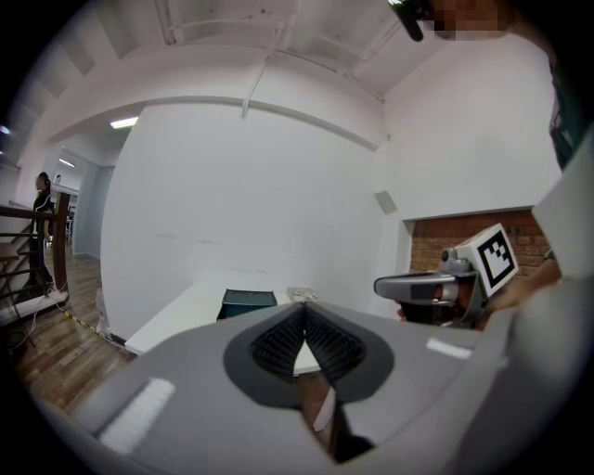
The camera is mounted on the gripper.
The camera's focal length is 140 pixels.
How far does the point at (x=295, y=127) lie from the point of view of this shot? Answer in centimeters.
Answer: The camera is 93.9 cm from the point at (x=295, y=127).
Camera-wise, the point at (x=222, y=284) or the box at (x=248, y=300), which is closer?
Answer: That's the box at (x=248, y=300).
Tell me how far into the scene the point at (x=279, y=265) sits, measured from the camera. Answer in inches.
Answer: Somewhere near 35.3 in.
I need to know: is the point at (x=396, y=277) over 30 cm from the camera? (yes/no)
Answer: no
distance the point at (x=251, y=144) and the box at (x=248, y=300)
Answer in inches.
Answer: Straight line: 38.4 in.
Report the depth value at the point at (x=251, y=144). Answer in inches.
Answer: It's about 33.3 in away.
